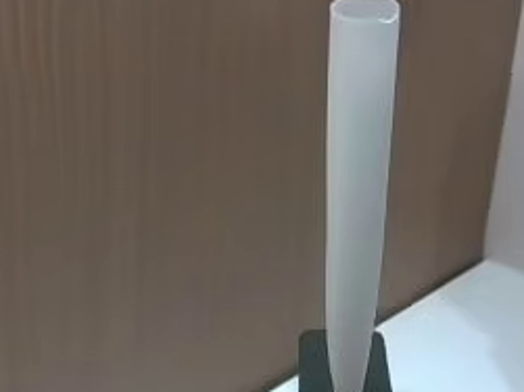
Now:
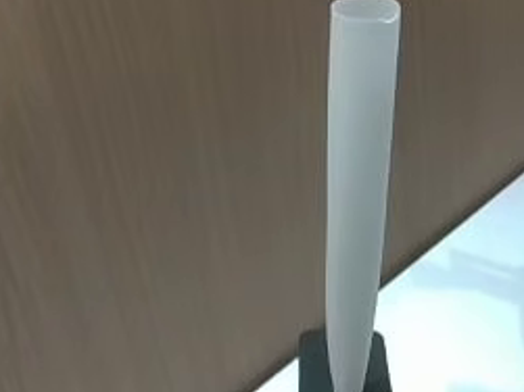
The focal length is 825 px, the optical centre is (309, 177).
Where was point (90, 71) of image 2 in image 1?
[29, 143]
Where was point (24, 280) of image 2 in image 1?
out of view
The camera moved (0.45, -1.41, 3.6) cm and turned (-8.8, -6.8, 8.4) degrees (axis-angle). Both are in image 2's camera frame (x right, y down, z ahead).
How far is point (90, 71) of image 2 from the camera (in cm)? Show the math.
In image 1: (29, 143)
Lens distortion: small
With the camera's turn undone = (29, 143) rotated by (8.8, 6.8, -8.4) degrees = (120, 52)
Disparity in x = 120 - 90 = 30 px
Pixels from centre = 120 - 309 = -189 px
Depth = (focal length × move right - pixels from centre × move ahead) / disparity = (825 × 0.45 - (-189) × 3.6) / 30 = (371.25 - (-680.4)) / 30 = 1051.65 / 30 = 35.1 cm
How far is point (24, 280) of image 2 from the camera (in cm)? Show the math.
In image 1: out of view, so can't triangulate
Depth by eye ≈ 35.2 cm
